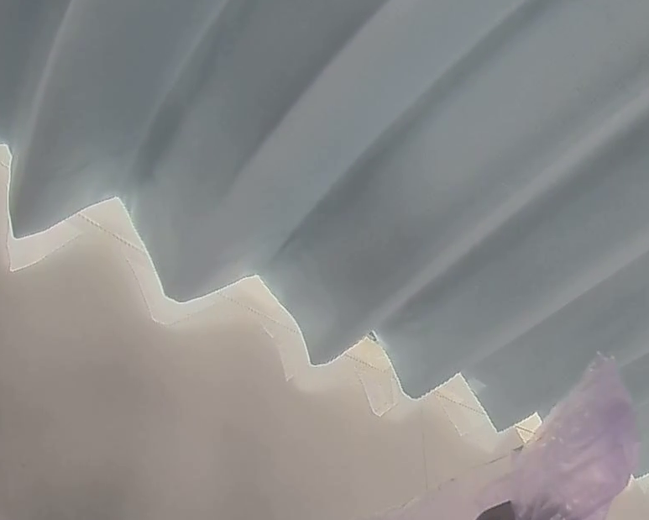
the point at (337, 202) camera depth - 53 cm
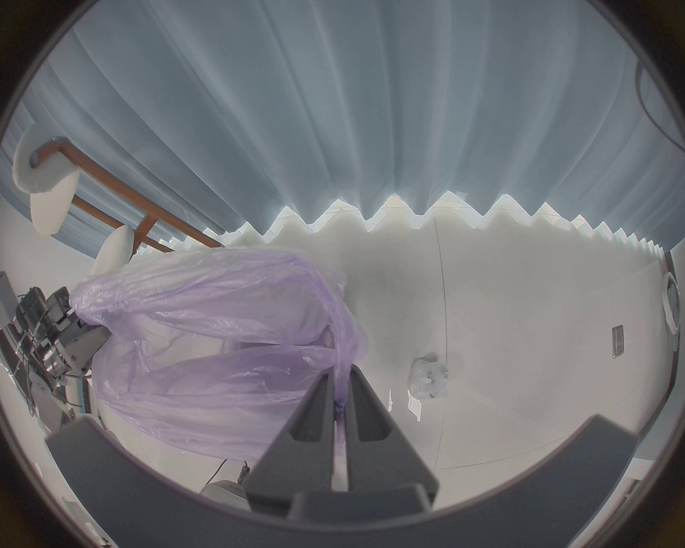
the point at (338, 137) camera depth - 34 cm
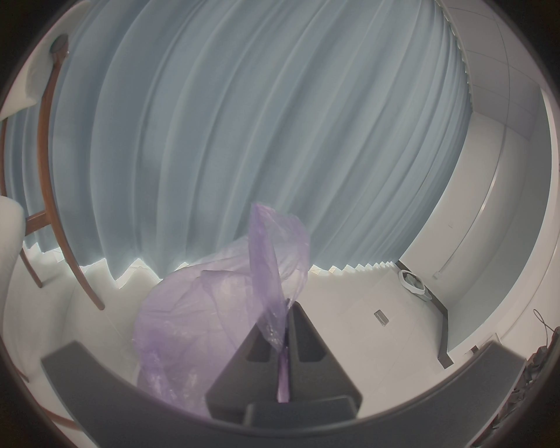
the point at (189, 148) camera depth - 36 cm
